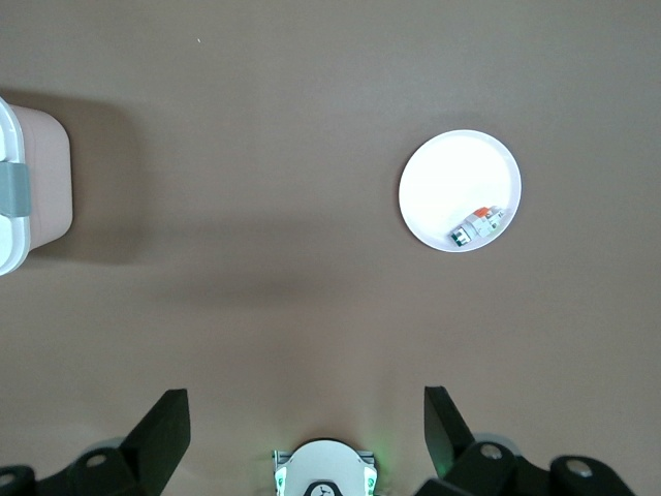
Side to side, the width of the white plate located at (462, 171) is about 7 in.
